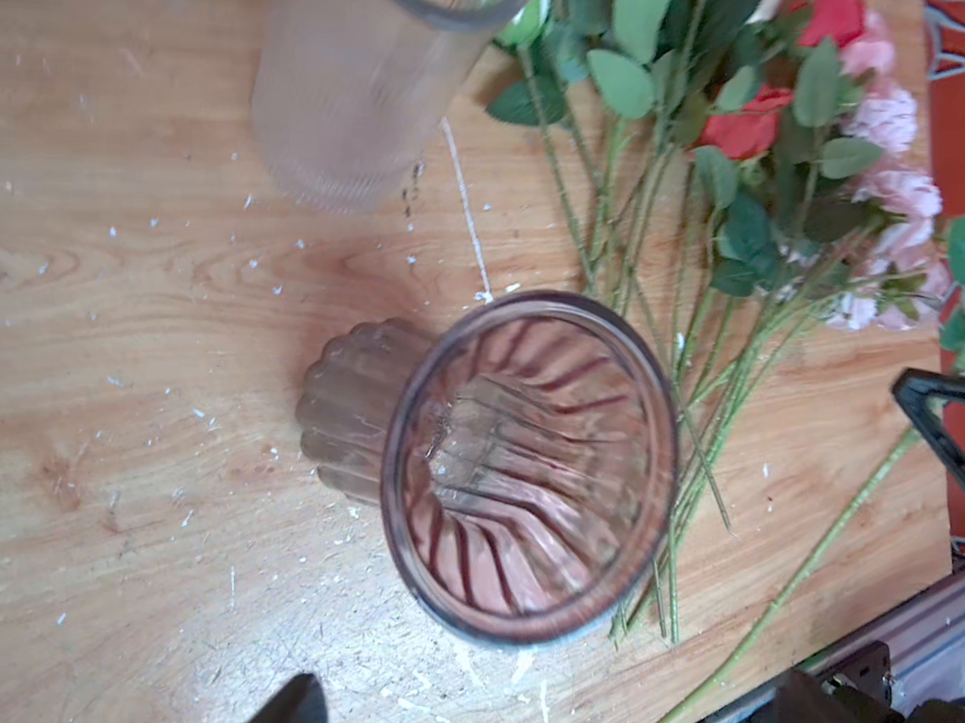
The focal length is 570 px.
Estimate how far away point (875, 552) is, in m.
0.599
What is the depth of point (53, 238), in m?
0.277
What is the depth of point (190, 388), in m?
0.306
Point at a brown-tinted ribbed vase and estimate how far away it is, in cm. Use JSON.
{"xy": [513, 548], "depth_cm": 18.7}
